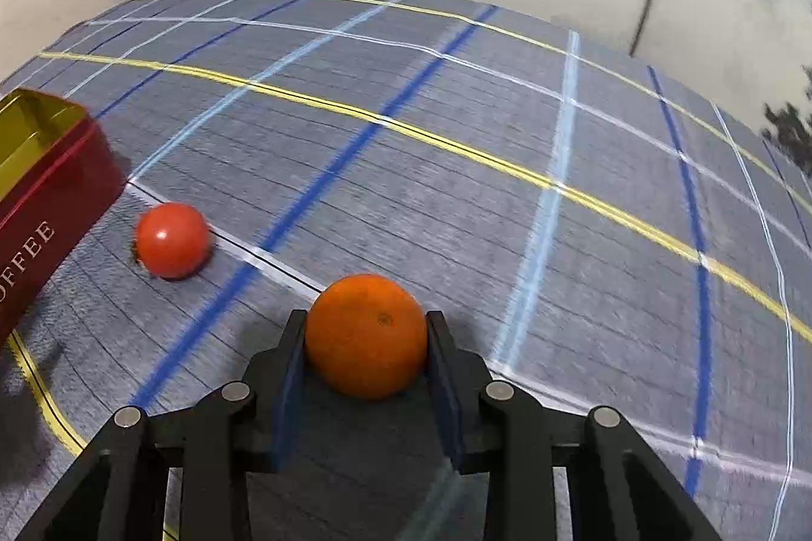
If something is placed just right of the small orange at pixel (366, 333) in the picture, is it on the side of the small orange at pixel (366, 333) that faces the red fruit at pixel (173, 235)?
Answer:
no
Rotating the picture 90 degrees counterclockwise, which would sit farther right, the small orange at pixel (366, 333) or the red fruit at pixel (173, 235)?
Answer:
the small orange
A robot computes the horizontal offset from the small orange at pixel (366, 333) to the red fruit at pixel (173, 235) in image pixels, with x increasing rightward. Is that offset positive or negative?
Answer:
negative
